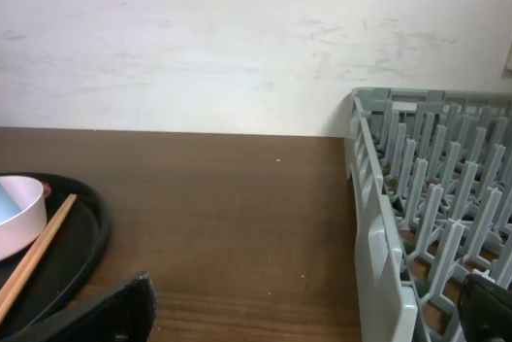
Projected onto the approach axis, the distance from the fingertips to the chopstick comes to 14.3cm.
